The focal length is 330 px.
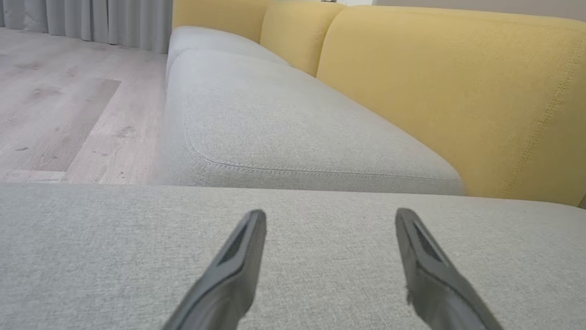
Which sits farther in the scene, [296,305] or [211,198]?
[211,198]

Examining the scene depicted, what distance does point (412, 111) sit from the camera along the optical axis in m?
0.873

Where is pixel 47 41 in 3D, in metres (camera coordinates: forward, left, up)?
(2.631, 1.815, 0.908)

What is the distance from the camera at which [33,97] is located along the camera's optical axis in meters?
1.492

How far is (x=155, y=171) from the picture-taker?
3.540ft

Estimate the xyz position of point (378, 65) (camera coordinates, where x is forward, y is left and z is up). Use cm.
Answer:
(106.6, -27.7, 32.4)

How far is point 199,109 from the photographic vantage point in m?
0.626

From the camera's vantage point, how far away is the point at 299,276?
19.8 cm

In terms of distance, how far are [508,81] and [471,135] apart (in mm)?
127

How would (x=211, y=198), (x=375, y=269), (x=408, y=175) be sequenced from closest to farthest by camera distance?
1. (x=375, y=269)
2. (x=211, y=198)
3. (x=408, y=175)

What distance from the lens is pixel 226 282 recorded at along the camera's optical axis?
0.246 ft

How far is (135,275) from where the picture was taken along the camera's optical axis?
0.181 metres

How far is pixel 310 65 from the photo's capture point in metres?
1.592

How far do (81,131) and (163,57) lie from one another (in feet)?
6.248

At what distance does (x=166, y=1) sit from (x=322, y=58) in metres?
2.240

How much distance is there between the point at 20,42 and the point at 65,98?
1.342m

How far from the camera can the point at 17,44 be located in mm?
2351

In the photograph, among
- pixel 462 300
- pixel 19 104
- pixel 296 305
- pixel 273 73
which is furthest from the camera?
pixel 19 104

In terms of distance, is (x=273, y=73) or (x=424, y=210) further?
(x=273, y=73)

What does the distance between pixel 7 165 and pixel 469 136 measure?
3.968ft

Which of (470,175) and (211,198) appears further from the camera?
(470,175)

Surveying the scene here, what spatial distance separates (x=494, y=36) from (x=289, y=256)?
723 mm

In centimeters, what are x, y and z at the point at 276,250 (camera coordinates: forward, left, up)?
(22.2, 1.1, -5.8)
